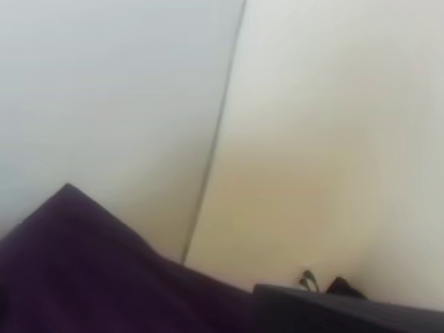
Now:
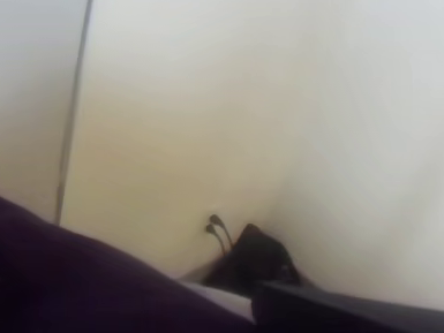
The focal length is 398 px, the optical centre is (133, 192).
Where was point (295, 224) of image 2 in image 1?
[380, 275]
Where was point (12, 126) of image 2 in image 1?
[157, 195]
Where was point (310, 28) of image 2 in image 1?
[402, 106]
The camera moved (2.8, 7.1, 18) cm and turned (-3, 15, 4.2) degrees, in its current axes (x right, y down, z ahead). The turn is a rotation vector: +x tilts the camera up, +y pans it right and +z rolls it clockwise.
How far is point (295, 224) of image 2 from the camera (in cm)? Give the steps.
Match in image 1: (380, 275)
Lens distortion: too large to triangulate
Estimated depth ≈ 121.7 cm
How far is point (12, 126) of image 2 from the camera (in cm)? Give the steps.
Match in image 1: (157, 195)
Lens distortion: too large to triangulate
Estimated depth ≈ 57.9 cm
